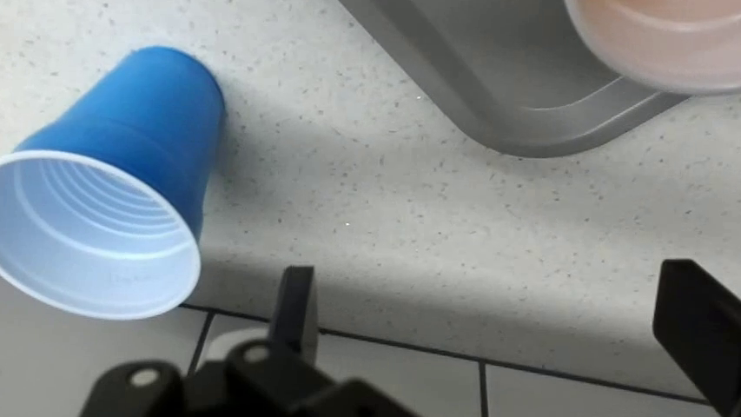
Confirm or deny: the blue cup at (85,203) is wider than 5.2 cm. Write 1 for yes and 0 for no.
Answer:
1
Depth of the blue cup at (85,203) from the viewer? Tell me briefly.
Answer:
About 30.6 cm from the camera.
